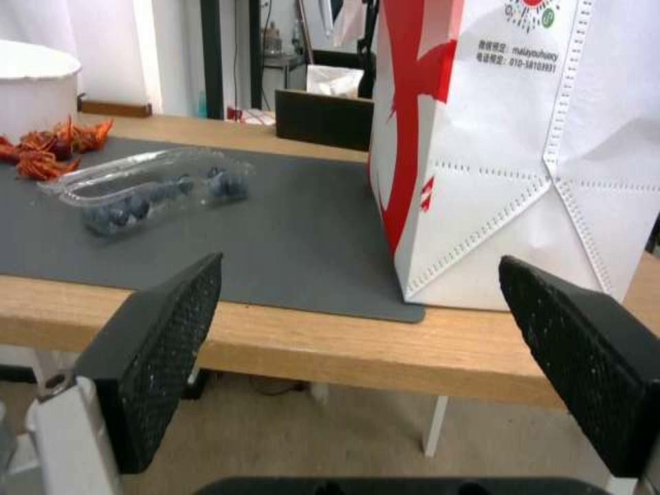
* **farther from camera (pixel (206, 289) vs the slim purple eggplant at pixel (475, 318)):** not found
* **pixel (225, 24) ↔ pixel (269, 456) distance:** 40.4 inches
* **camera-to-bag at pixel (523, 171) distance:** 9.9 inches
